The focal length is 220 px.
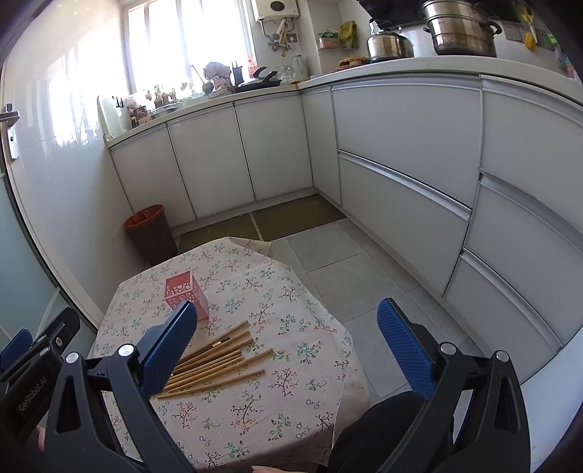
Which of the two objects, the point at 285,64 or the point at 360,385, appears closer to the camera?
the point at 360,385

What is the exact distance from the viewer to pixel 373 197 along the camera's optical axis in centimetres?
86.2

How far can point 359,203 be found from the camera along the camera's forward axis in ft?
3.257

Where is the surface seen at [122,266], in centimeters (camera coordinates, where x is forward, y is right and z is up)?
(92.1, -85.2, -13.1)

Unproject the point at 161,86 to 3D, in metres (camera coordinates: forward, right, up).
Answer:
(1.281, -1.020, 1.250)

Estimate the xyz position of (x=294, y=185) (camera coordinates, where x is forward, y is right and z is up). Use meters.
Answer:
(1.456, 0.043, 0.363)

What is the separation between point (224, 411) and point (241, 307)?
0.818 feet

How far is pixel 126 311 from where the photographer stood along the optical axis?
526 mm

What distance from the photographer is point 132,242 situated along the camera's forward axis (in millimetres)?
1101

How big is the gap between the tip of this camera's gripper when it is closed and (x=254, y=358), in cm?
32.2

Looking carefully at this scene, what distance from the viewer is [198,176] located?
1.222m

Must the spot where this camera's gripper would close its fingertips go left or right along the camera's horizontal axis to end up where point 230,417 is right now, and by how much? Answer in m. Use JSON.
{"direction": "left", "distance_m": 0.099}

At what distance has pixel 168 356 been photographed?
0.074m

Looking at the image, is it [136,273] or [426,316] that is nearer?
[426,316]

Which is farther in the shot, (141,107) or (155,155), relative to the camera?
(141,107)

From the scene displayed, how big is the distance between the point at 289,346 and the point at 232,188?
3.699ft

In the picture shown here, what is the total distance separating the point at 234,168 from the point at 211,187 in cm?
18.3

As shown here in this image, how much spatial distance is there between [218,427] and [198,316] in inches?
10.34

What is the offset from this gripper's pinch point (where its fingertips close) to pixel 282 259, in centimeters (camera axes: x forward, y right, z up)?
(90.6, -2.8, -5.2)

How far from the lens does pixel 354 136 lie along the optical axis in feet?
2.684

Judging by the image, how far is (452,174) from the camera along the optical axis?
1.439ft

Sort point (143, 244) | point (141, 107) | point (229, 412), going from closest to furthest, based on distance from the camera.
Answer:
point (229, 412)
point (143, 244)
point (141, 107)

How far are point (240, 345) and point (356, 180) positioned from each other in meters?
0.819

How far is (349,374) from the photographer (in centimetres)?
32.8

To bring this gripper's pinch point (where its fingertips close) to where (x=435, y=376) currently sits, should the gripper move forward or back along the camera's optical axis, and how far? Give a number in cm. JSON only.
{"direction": "back", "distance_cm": 7.3}

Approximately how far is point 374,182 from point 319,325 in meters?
0.615

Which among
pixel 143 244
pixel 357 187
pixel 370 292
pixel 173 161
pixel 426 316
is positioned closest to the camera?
pixel 426 316
